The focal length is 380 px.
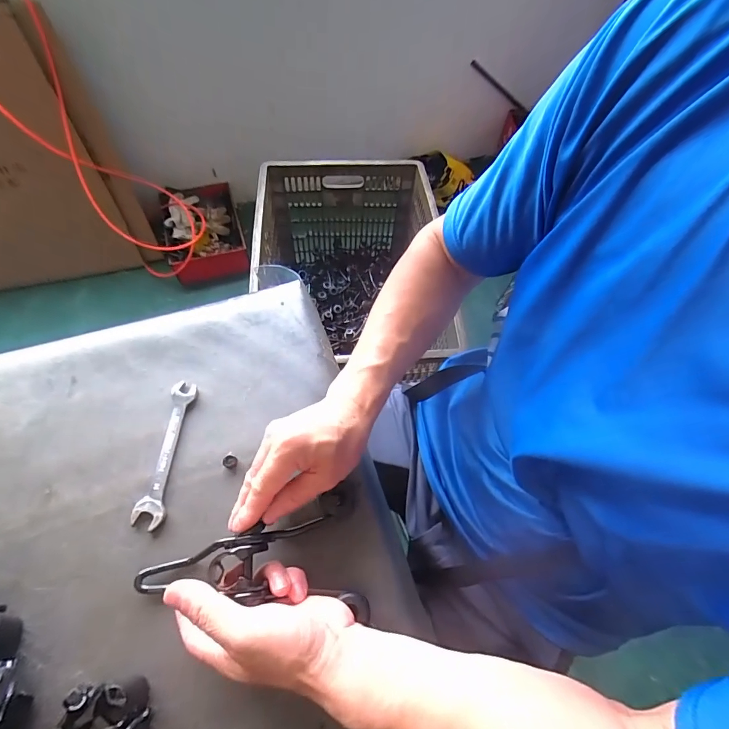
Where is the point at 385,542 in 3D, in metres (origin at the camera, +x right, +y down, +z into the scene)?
(0.020, 0.171, 0.366)

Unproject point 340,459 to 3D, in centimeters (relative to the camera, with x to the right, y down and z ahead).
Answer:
(-2.0, 8.0, 32.2)

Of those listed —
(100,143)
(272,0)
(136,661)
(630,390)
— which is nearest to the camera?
(630,390)

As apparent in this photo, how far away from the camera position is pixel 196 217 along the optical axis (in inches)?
53.45

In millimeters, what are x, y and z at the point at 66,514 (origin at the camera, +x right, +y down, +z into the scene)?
(-281, 141, 357)

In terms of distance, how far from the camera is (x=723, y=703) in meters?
0.198

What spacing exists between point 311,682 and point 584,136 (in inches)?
14.68

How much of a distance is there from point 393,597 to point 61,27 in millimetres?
1356

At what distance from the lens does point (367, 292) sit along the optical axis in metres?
1.278

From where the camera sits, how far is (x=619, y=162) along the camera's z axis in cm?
22.0

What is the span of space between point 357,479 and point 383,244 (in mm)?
1190

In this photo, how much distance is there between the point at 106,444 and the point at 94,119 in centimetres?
120.6

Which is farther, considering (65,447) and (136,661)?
(65,447)

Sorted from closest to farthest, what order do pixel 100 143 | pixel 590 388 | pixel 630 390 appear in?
pixel 630 390
pixel 590 388
pixel 100 143

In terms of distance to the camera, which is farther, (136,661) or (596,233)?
(136,661)

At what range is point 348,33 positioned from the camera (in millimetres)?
732

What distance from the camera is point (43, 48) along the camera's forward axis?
3.022ft

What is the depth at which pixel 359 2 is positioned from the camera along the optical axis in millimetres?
639

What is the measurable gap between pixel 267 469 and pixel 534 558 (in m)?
0.264

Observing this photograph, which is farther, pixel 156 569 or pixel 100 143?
pixel 100 143

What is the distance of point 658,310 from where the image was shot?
20.4 centimetres

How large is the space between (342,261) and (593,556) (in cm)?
115.5

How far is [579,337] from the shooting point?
25.6cm
